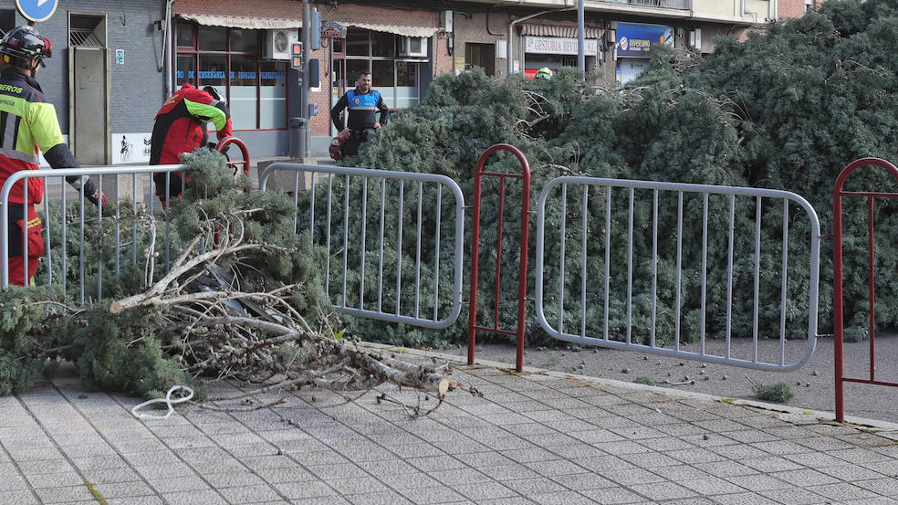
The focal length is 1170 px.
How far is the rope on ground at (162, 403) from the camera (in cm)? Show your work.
Opposite edges: (136, 418), (193, 389)
Actual size ≈ 29.8 cm
Size in the image = √((193 − 136)² + (418 − 389)²) = 64 px
Depth = focal length × actual size / size in the image = 1170 × 29.8 / 64 = 544.8 cm
